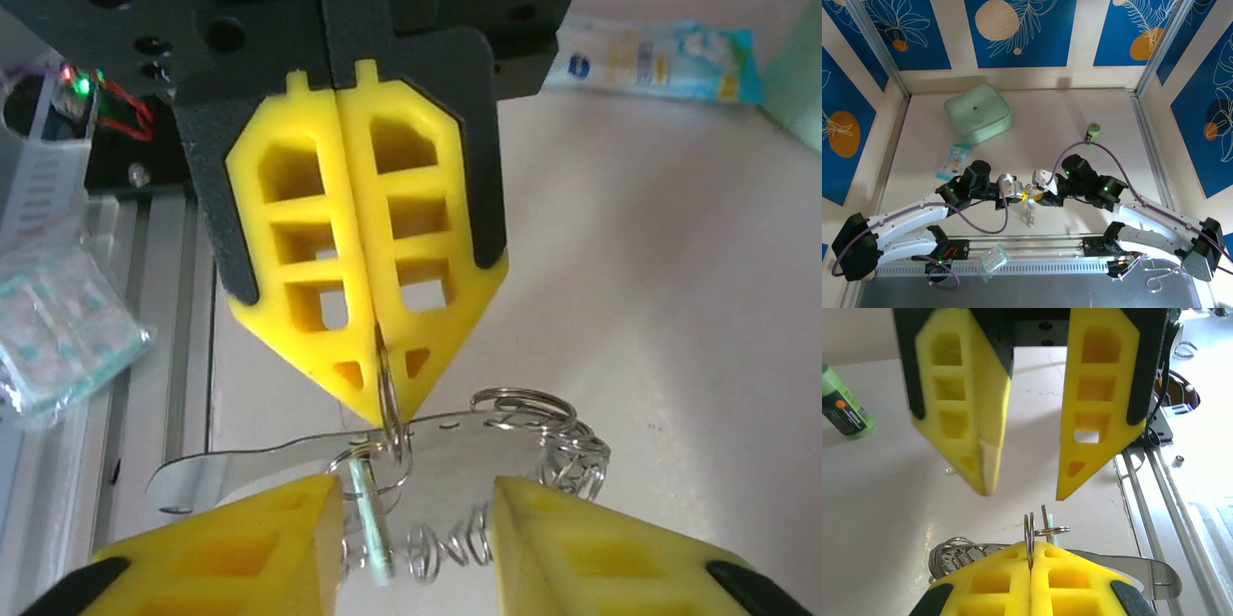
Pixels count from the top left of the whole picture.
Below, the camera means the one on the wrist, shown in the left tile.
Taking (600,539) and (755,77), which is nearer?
(600,539)

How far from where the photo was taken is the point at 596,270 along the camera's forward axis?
32.8 centimetres

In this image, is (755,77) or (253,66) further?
(755,77)

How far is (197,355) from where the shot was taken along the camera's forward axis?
0.972ft

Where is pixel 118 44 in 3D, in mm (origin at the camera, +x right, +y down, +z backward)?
(-53, -48, -98)

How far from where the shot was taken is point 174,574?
6.2 centimetres

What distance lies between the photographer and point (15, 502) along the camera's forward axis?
257 mm

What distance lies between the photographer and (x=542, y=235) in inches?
13.34

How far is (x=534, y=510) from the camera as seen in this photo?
0.255ft

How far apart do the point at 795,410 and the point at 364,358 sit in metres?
0.29

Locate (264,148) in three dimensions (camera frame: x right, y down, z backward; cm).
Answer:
(-2.4, -2.7, -9.1)

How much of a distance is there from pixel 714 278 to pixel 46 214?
411mm

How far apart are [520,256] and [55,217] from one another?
288mm

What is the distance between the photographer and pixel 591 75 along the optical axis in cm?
39.5

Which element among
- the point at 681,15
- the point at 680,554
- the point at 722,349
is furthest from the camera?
the point at 681,15

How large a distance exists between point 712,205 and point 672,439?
165 mm

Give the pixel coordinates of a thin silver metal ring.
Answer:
[386, 382]

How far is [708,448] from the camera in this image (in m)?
0.28
